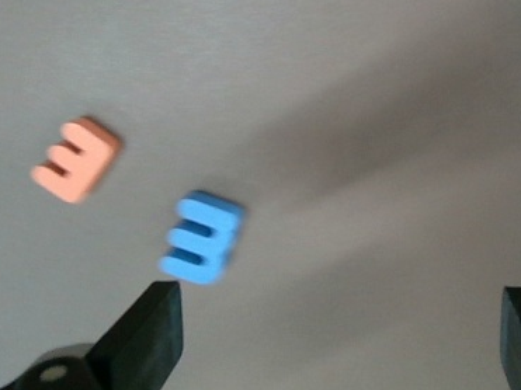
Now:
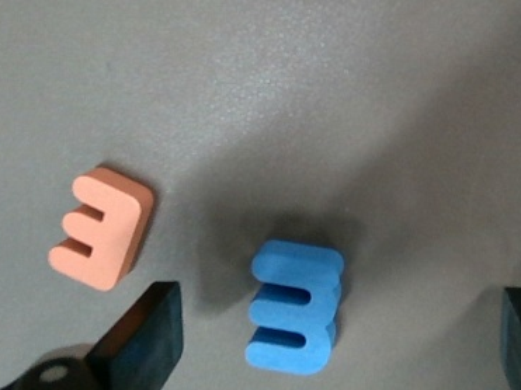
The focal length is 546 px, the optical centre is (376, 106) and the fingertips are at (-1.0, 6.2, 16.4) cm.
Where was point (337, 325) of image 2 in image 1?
[229, 255]
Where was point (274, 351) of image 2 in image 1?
[181, 264]
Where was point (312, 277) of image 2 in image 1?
[219, 220]
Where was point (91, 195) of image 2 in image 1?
[75, 137]
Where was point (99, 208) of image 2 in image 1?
[79, 146]
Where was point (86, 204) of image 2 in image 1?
[69, 141]
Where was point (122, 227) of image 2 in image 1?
[94, 162]
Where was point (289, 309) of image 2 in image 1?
[198, 239]
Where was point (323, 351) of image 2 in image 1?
[215, 270]
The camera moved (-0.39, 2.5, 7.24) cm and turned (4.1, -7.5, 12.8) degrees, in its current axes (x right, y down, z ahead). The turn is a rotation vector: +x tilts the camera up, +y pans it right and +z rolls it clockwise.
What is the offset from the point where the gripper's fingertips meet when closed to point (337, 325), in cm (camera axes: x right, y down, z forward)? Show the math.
Same point in image 1: (229, 255)
Lens distortion: small
With the camera's turn undone = (229, 255) rotated by (-4.1, 7.5, -12.8) degrees = (341, 315)
Parallax in y = 315 - 325 = -10 px
Pixels from centre = 315 - 106 = 209 px
Depth = (focal length * move down - pixels from centre * move ahead) / parallax = (546 * 2.5 - 209 * 7.24) / (-10) = (1365 - 1513.16) / (-10) = -148.16 / (-10) = 14.8 cm
Right of the camera = (x - centre x) * depth / focal length = (337 - 376) * 14.8 / 546 = -1.1 cm
Down from the camera = (y - centre y) * depth / focal length = (325 - 106) * 14.8 / 546 = 5.9 cm
Offset = (right, down, depth) - fingertips = (-1.1, 5.9, 14.8) - (-1.0, 6.2, 16.4) = (-0.1, -0.3, -1.6) cm
If I closed now, would that point be between the fingertips? yes
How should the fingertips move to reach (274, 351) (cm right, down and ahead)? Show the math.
Same point in image 1: (181, 264)
Lens distortion: small
With the camera's turn undone = (181, 264) rotated by (-4.1, 7.5, -12.8) degrees = (297, 333)
Parallax in x = 297 - 274 = 23 px
Pixels from centre = 297 - 376 = -79 px
Depth = (focal length * move right - pixels from centre * move ahead) / parallax = (546 * (-0.39) - (-79) * 7.24) / 23 = (-212.94 - (-571.96)) / 23 = 359.02 / 23 = 15.6 cm
Right of the camera = (x - centre x) * depth / focal length = (274 - 376) * 15.6 / 546 = -2.9 cm
Down from the camera = (y - centre y) * depth / focal length = (351 - 106) * 15.6 / 546 = 7.0 cm
Offset = (right, down, depth) - fingertips = (-2.9, 7.0, 15.6) - (-1.0, 6.2, 16.4) = (-1.9, 0.8, -0.8) cm
If I closed now, would that point be between the fingertips? yes
